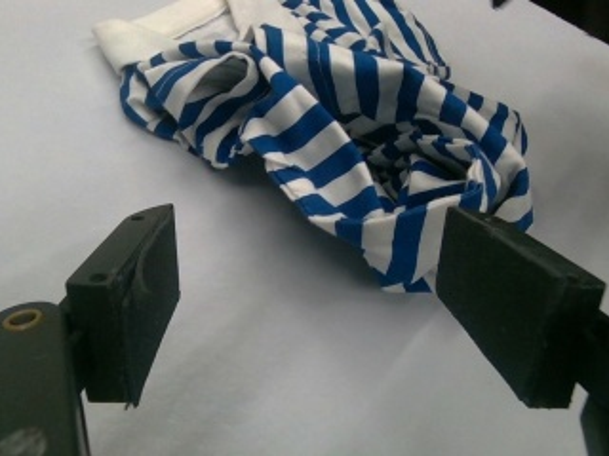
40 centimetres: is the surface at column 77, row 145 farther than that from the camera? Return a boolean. False
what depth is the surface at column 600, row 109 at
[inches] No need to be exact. Roughly 15 inches.
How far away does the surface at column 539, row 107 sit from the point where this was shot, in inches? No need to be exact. 14 inches, roughly.
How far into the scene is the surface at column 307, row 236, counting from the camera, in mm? Approximately 191 millimetres.
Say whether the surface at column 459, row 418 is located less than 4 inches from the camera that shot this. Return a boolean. False
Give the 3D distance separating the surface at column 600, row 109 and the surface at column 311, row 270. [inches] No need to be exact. Somewhere around 13 inches.
